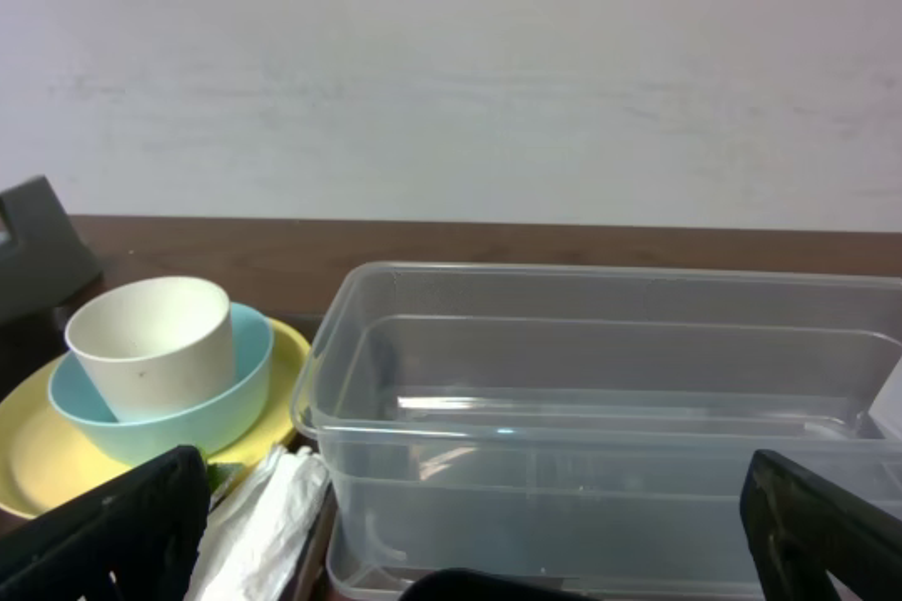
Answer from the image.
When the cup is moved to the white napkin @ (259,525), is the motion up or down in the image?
down
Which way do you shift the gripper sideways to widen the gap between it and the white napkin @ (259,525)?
right
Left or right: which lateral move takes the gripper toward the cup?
left
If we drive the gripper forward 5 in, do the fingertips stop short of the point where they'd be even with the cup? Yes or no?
yes
